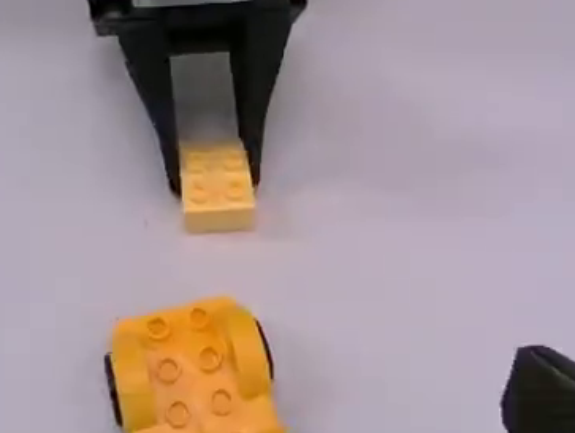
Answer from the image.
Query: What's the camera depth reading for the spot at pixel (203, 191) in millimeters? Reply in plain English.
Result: About 278 mm.
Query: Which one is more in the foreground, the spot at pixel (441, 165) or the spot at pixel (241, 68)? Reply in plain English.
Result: Looks like the spot at pixel (241, 68).
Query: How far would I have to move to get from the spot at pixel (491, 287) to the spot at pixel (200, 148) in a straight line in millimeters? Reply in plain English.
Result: roughly 147 mm
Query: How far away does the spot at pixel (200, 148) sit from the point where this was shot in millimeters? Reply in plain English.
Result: Maybe 289 mm.
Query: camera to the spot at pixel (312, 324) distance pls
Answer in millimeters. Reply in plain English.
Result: The spot at pixel (312, 324) sits about 274 mm away.
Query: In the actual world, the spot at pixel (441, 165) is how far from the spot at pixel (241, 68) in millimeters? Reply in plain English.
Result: Best guess: 119 mm.
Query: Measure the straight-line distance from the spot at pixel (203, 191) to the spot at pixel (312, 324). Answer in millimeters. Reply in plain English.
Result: Estimated: 75 mm.
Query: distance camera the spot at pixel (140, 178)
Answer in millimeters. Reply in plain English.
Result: About 293 mm from the camera.
